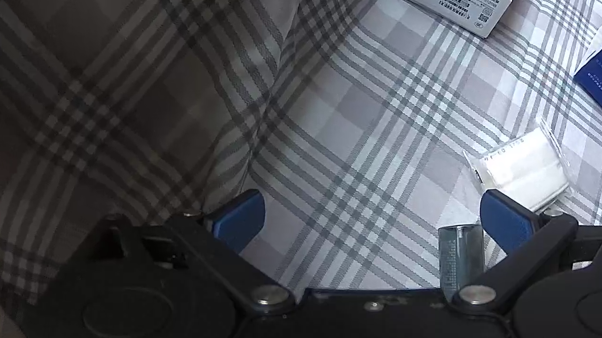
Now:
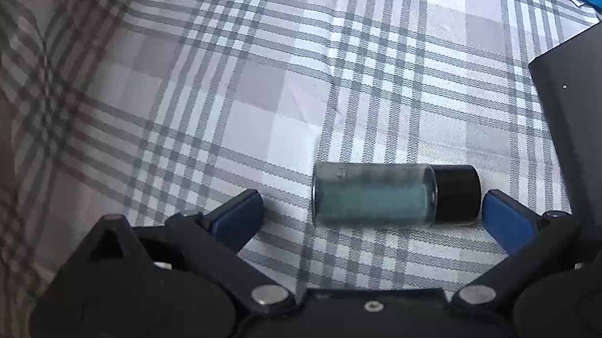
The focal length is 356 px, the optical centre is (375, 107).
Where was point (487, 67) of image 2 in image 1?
[583, 204]
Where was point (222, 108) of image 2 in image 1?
[411, 177]
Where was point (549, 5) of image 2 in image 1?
out of view
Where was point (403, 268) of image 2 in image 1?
hidden
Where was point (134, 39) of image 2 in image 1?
[340, 82]
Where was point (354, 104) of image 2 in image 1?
hidden
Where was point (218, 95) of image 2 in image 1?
[409, 165]
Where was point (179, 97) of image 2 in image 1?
[377, 154]
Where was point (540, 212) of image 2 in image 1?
hidden
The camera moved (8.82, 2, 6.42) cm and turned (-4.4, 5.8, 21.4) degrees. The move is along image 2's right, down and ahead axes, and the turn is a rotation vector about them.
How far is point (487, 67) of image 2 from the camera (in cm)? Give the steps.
Same point in image 1: (583, 204)
Lens distortion: too large to triangulate
Depth by eye ~ 19.0 cm
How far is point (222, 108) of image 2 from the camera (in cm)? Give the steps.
Same point in image 1: (411, 177)
Lens distortion: too large to triangulate
Depth by eye ~ 16.5 cm
